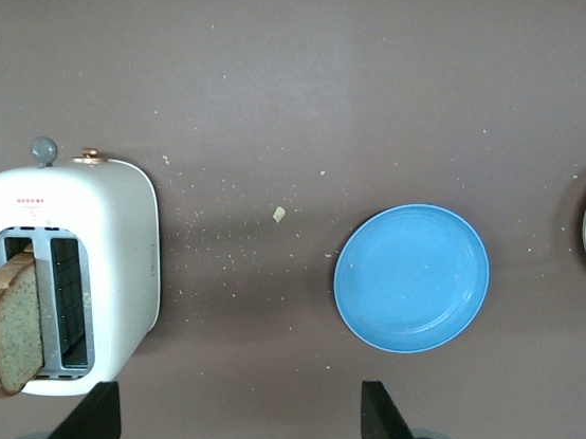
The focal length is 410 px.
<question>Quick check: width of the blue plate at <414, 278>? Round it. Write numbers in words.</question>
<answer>twenty centimetres</answer>
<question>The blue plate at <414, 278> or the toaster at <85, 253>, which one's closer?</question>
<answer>the toaster</answer>
